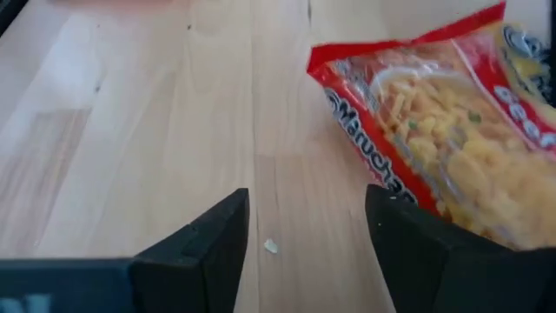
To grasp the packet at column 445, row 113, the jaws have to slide right.
